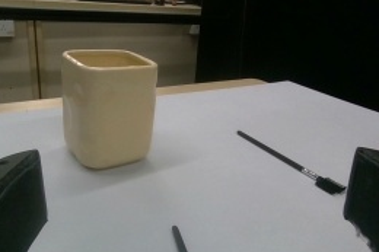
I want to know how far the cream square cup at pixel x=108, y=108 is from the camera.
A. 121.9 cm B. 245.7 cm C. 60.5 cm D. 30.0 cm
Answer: D
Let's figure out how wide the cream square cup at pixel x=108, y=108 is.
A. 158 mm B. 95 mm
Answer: B
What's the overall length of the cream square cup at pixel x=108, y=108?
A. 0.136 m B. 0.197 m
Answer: A
